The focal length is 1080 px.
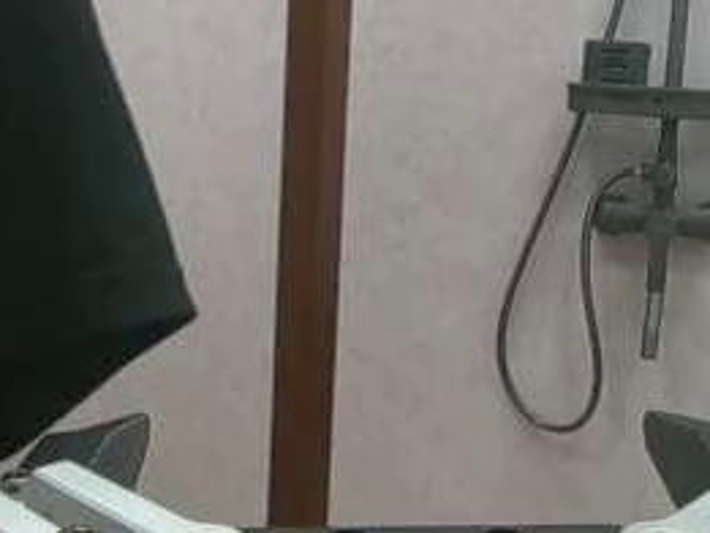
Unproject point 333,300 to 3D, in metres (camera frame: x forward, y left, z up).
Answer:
(0.833, 0.017, -0.025)

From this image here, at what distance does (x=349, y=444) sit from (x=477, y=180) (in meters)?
0.458

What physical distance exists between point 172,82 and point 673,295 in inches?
32.37

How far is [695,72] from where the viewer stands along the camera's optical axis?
57.93 inches

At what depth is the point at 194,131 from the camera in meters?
1.678

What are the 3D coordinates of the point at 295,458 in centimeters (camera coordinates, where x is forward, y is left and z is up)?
(84.2, 4.7, -14.7)

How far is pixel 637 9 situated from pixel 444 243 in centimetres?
43.4

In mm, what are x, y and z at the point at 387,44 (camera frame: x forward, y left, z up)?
(1577, -48, 331)

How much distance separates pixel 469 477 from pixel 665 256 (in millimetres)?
462

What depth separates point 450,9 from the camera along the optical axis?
1.544 metres

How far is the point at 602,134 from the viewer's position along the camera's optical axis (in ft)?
4.946

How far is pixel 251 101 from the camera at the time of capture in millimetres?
1646

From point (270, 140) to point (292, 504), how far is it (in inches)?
35.18

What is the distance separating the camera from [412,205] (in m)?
1.605

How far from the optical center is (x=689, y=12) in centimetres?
146.2

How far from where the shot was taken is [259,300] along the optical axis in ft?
5.548

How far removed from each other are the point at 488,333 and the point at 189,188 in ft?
1.701

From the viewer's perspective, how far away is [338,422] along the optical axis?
5.524 feet
